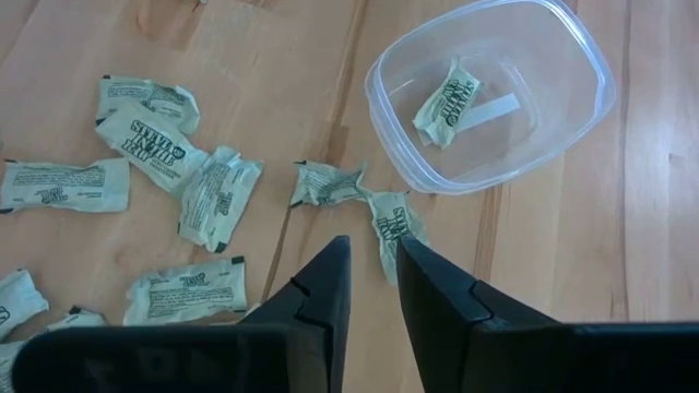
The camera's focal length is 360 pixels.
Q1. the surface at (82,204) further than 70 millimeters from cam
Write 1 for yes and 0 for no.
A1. 1

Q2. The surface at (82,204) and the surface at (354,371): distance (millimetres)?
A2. 168 millimeters

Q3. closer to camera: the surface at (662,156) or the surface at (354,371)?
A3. the surface at (354,371)

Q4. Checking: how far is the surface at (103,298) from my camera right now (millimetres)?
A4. 180 millimeters

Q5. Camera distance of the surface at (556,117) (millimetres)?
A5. 255 millimeters

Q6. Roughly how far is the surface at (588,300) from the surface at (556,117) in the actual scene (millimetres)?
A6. 127 millimeters

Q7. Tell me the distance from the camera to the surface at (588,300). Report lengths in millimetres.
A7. 228 millimeters

